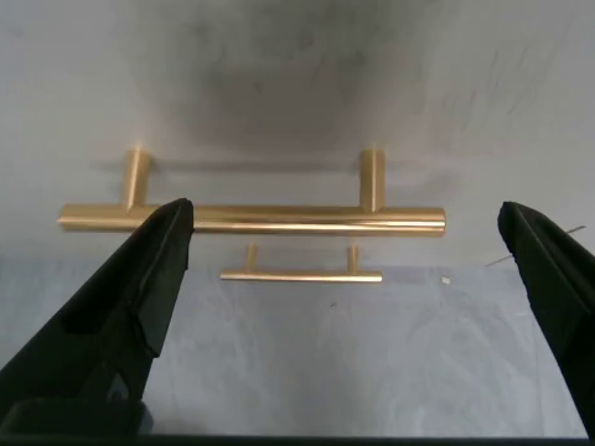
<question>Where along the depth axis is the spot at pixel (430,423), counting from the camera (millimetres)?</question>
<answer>517 mm</answer>
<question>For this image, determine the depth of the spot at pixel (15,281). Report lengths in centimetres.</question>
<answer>62 cm</answer>
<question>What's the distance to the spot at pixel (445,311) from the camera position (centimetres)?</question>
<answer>55 cm</answer>
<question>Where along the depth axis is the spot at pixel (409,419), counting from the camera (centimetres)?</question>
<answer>52 cm</answer>
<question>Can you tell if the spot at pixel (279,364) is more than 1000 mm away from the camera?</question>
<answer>no</answer>
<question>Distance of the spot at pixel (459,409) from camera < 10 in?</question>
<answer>no</answer>
